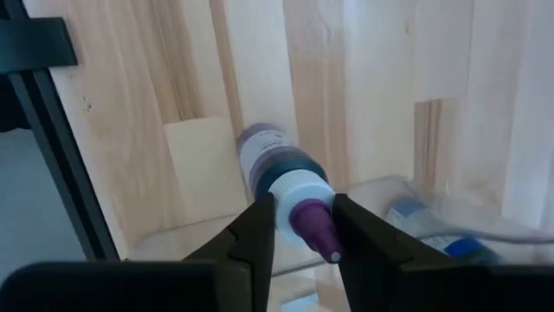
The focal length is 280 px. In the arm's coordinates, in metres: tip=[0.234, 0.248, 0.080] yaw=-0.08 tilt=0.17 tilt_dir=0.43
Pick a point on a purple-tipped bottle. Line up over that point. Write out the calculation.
Purple-tipped bottle: pixel (281, 177)
Spot straight below the gripper: (304, 204)
Offset right in the picture ~ -0.008 m
Offset up in the picture ~ 0.009 m
Picture right, in the arm's axes = (cos(yaw), sin(yaw)) = (cos(-0.08), sin(-0.08)) = (0.997, -0.080)
Picture up, in the arm's axes = (-sin(yaw), cos(yaw)) = (0.080, 0.997)
Move = offset right * picture right + offset up * picture up = -0.008 * (0.997, -0.080) + 0.009 * (0.080, 0.997) = (-0.007, 0.010) m
Goal = tip + move = (0.234, 0.248) + (-0.007, 0.010) = (0.227, 0.258) m
Distance to move = sqrt((-0.007)**2 + 0.010**2) = 0.012 m
Lined up to begin with (within 0.02 m)? 0.012 < 0.02, so yes
